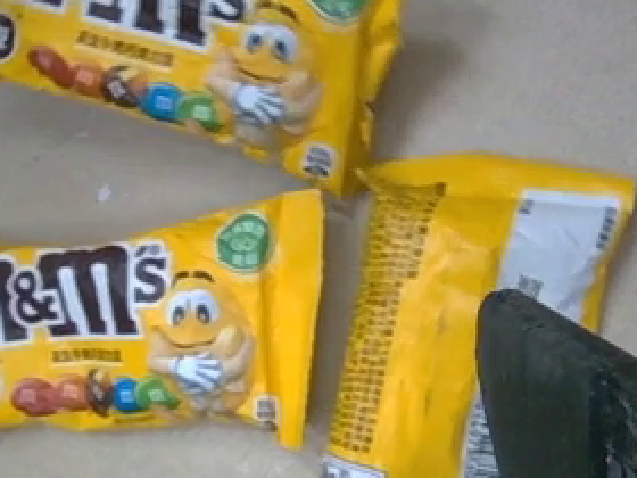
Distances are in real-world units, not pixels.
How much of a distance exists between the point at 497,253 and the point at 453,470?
5.0cm

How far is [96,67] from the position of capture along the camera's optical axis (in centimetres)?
25.0

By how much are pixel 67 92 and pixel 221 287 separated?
0.217 ft

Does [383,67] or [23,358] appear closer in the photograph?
[383,67]

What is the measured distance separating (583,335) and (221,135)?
14.8 cm

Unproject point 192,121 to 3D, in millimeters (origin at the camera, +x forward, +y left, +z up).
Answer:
(253, 33, 30)

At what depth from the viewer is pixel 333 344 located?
0.263 meters

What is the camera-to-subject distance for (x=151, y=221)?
0.287 m

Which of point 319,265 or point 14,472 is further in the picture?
point 14,472

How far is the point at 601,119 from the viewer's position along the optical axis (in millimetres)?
244

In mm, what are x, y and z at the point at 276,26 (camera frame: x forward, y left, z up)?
(239, 11, 52)

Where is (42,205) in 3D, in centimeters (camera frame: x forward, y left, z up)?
(30.2, 8.7, 1.0)

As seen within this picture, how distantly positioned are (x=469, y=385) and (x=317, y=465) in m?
0.054

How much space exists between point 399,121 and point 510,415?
0.135m

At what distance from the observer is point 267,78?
0.244m

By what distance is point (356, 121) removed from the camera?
0.247 meters

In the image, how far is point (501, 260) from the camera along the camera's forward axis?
0.231 meters

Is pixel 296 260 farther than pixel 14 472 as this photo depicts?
No

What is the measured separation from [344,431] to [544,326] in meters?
0.114

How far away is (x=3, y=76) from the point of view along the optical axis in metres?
0.256

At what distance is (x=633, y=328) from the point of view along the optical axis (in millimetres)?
238
